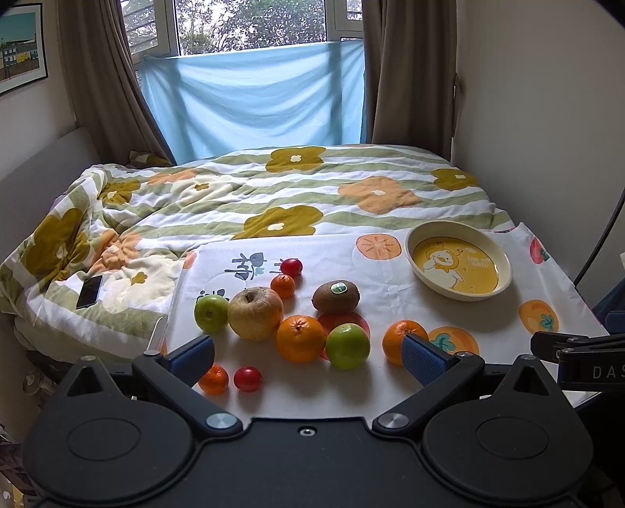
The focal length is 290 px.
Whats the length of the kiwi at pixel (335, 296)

65 millimetres

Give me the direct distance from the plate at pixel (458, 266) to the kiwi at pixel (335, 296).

236 millimetres

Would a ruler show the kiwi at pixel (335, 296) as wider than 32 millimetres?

yes

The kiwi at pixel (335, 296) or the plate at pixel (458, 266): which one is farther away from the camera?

the plate

